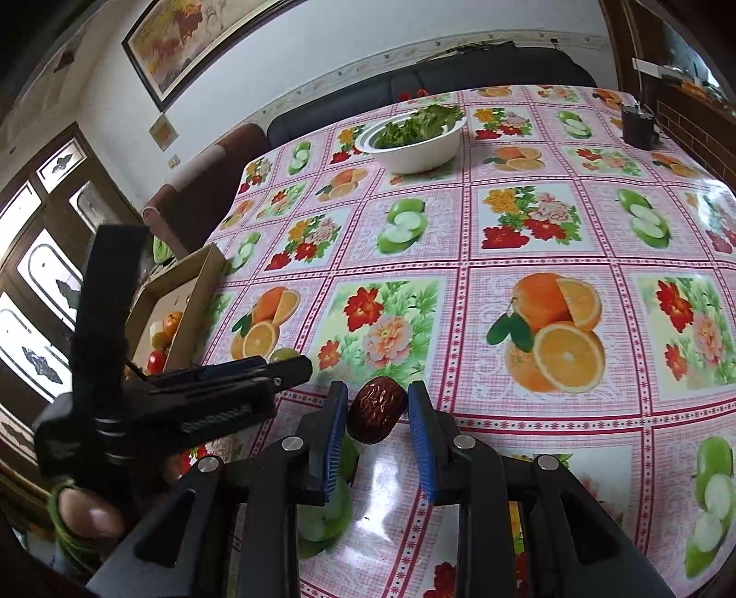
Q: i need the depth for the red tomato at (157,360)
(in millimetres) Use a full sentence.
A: In camera coordinates, the red tomato at (157,360) has a depth of 251 millimetres.
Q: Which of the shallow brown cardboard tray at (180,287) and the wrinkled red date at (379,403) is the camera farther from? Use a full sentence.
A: Depth comparison of the shallow brown cardboard tray at (180,287) and the wrinkled red date at (379,403): the farther is the shallow brown cardboard tray.
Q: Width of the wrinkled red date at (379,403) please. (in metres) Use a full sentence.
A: The true width of the wrinkled red date at (379,403) is 0.021 metres.
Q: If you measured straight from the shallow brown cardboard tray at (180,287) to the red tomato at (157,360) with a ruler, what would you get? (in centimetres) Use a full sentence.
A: The red tomato at (157,360) lies at a distance from the shallow brown cardboard tray at (180,287) of about 19.9 centimetres.
